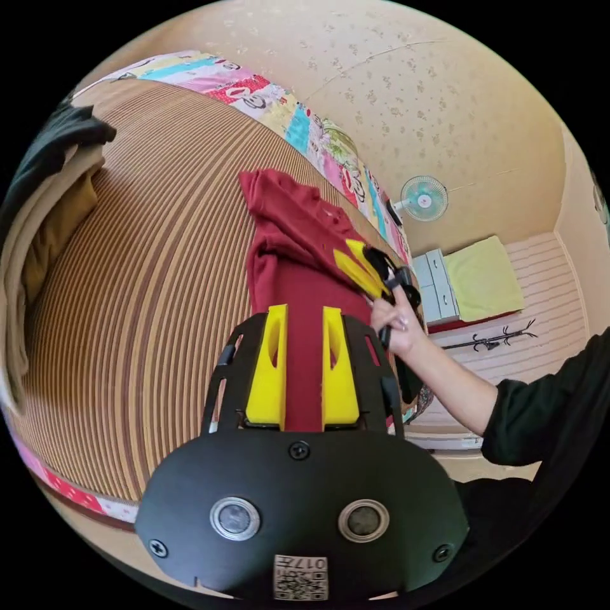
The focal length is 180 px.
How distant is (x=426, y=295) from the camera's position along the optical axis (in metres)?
1.712

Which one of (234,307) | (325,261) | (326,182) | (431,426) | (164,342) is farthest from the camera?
(431,426)

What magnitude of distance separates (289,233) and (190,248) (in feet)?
0.509

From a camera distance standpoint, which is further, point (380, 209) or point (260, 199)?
point (380, 209)

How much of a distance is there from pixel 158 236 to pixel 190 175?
0.120m

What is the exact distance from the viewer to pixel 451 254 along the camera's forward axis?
167.6 cm

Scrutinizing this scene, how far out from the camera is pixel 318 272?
1.096 feet

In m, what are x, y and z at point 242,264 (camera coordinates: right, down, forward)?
(-0.089, -0.063, 0.231)

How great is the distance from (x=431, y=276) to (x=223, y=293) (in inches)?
84.28

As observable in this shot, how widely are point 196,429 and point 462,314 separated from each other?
7.361ft

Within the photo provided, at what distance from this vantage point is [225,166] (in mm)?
230

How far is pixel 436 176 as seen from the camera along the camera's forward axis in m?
0.929

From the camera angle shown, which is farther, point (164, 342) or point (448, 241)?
point (448, 241)

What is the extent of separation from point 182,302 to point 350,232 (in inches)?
17.98

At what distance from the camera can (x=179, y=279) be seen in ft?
0.553

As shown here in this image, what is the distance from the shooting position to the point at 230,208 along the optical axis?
22.8cm

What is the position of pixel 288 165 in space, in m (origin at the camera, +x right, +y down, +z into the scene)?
(-0.049, -0.364, 0.360)

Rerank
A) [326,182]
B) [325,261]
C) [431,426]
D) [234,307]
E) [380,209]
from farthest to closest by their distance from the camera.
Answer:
[431,426] > [380,209] > [326,182] > [325,261] > [234,307]

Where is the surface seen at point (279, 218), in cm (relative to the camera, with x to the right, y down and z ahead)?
(-4.4, -14.6, 26.1)

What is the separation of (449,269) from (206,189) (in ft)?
7.656

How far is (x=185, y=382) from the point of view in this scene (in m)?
0.154

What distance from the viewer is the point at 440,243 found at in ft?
5.419
